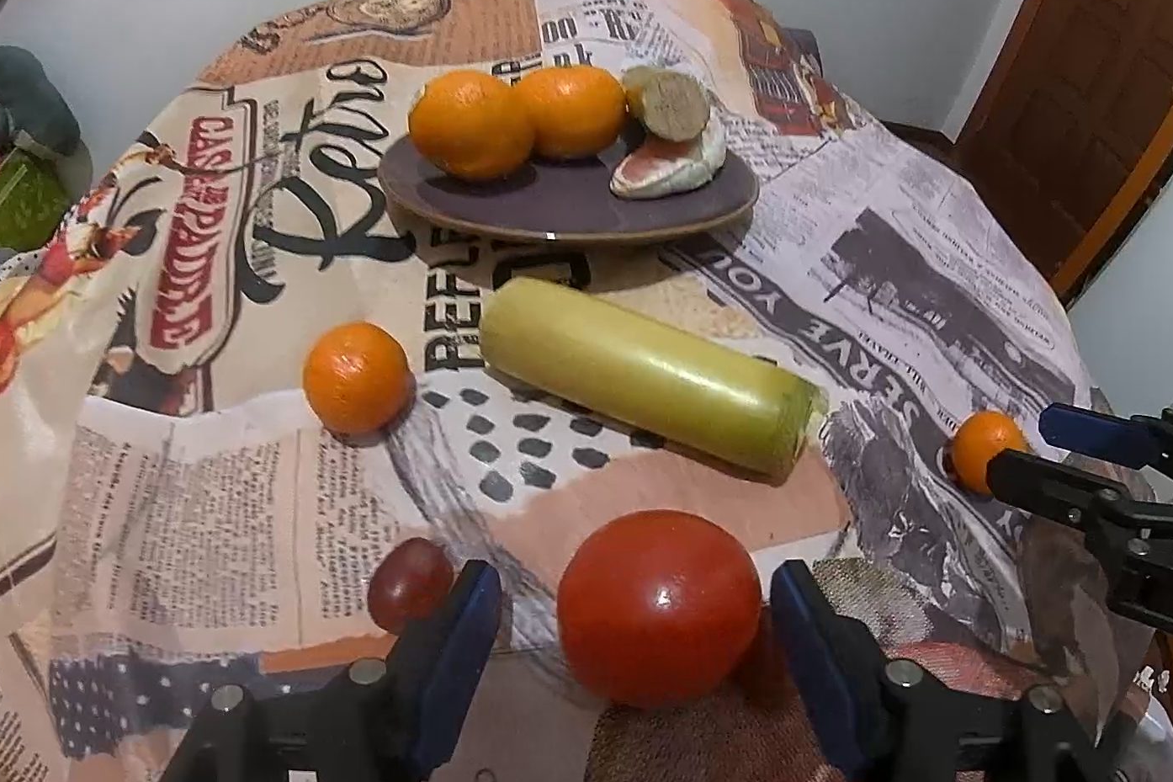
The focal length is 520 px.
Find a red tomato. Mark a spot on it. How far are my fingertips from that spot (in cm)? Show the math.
Where the fingertips would meet: pixel (638, 571), depth ~ 13.1 cm
Red tomato: pixel (658, 598), depth ~ 9.5 cm
Forward = object depth - fingertip depth = 9.5 - 13.1 = -3.6 cm
Right of the fingertips ~ 0.4 cm
Down from the fingertips ~ -0.4 cm
Total distance = sqrt(forward**2 + right**2 + down**2) = sqrt((-3.6)**2 + 0.4**2 + (-0.4)**2) = 3.6 cm
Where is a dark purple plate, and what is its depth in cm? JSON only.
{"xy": [559, 203], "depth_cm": 22.6}
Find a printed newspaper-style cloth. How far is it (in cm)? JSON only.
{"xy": [214, 583], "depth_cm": 12.0}
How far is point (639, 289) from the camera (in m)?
0.206
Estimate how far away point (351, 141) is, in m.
0.250
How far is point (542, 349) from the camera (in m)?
0.158
